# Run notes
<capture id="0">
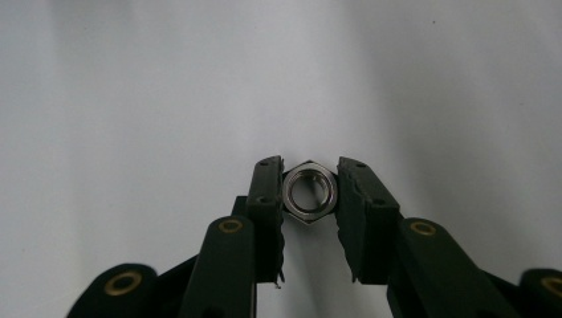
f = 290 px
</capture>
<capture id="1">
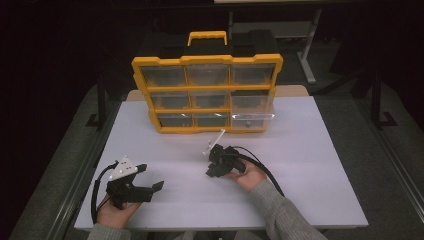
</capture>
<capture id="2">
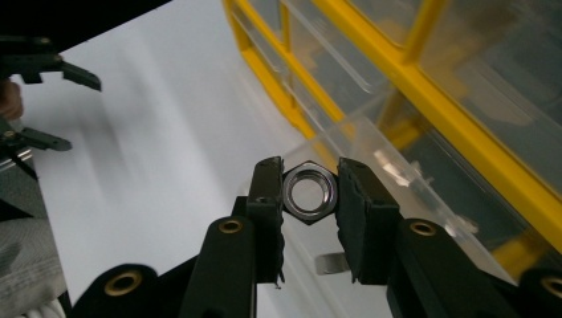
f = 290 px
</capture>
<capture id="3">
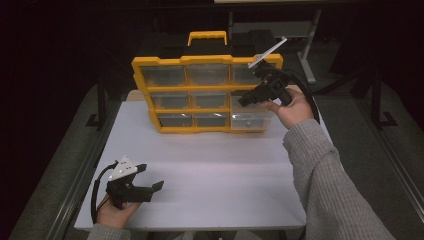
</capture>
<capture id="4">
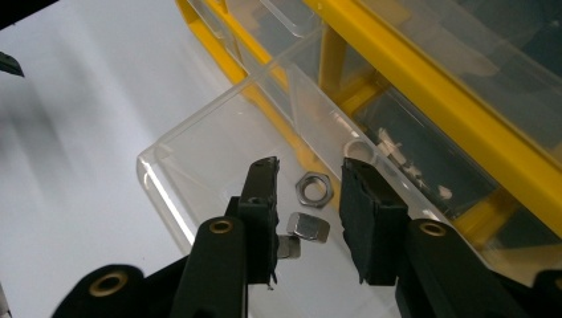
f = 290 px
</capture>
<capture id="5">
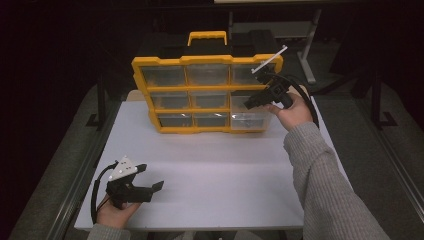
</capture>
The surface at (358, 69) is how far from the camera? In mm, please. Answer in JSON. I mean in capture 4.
{"answer_mm": 182}
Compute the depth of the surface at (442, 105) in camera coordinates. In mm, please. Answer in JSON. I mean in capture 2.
{"answer_mm": 132}
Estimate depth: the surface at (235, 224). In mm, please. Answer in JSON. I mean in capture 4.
{"answer_mm": 69}
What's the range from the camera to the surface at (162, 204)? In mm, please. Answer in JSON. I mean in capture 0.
{"answer_mm": 117}
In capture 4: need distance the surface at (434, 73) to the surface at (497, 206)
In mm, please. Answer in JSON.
{"answer_mm": 128}
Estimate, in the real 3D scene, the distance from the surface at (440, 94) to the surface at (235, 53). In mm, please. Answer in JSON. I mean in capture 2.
{"answer_mm": 366}
